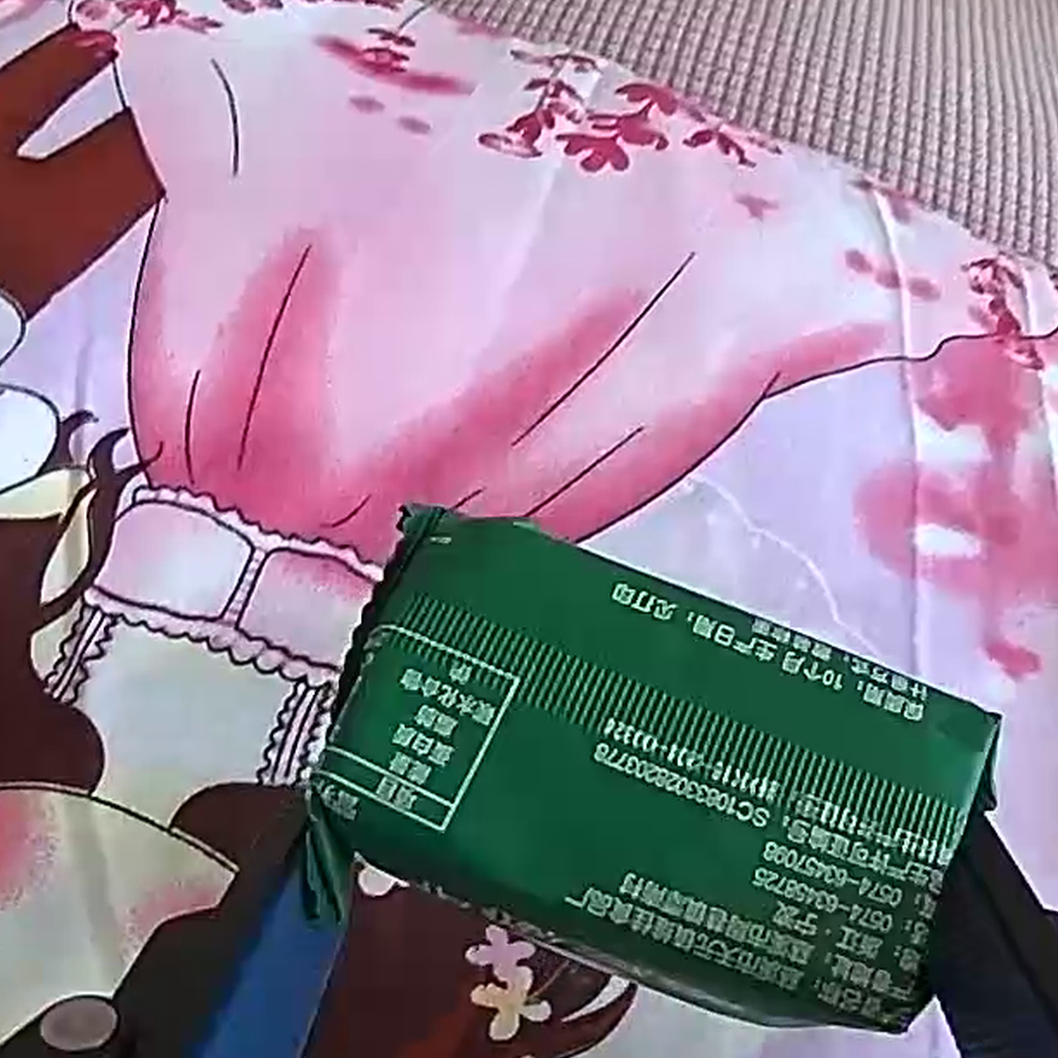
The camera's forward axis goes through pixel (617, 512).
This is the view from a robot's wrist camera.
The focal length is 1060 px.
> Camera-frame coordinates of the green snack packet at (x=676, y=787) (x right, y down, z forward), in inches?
(0.2, 0.9, 4.1)
